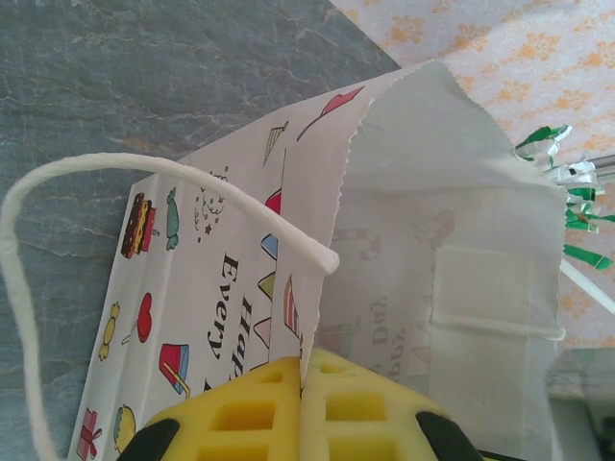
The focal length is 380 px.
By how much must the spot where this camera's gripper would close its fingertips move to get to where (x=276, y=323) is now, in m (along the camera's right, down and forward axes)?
(-0.009, -0.008, 0.016)

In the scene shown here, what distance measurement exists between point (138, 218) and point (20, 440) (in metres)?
0.169

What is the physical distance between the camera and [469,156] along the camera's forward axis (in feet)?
0.595

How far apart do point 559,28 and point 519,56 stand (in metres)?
0.060

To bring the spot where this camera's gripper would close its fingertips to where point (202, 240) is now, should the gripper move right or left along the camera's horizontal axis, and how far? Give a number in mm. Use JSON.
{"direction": "left", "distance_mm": 48}

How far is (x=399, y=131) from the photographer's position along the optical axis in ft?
0.555

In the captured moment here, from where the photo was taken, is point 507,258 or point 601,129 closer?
point 507,258

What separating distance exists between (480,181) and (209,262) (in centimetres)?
14.1

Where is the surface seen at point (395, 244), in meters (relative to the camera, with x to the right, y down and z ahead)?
(0.056, 0.008, 0.228)

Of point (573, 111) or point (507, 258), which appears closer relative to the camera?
point (507, 258)

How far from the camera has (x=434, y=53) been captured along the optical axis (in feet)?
1.928

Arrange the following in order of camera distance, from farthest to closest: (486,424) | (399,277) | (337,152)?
1. (399,277)
2. (486,424)
3. (337,152)

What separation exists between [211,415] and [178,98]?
34.6 centimetres

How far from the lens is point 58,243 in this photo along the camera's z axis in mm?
281

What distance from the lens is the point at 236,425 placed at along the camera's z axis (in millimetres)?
69

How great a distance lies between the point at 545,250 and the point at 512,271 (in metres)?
0.018

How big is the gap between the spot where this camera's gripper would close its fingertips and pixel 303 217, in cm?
3.9

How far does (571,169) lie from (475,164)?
0.245 meters

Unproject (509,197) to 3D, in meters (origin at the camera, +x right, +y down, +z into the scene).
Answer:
(0.104, -0.017, 0.189)

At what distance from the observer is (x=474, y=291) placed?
0.654ft

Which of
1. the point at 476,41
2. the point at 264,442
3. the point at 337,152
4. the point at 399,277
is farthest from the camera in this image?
the point at 476,41

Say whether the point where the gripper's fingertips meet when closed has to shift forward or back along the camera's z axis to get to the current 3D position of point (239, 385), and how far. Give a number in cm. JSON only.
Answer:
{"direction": "back", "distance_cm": 2.0}

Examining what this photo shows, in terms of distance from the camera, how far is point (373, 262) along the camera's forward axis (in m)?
0.235

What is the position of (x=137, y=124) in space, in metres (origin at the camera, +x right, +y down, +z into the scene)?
(-0.144, -0.093, 0.328)

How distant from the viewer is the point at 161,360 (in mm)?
177

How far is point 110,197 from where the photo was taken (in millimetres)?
308
